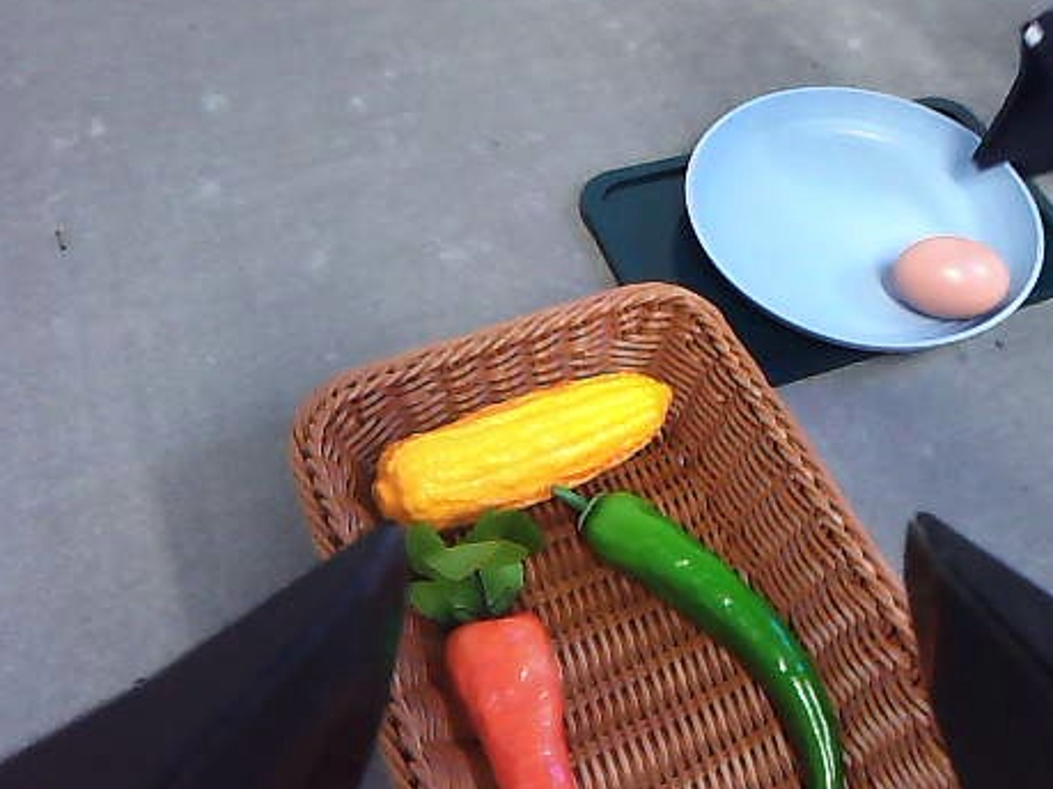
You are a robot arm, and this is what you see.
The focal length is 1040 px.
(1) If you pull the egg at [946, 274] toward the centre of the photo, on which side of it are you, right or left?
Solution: left
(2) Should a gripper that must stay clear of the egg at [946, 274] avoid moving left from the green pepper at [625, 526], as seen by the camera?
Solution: no
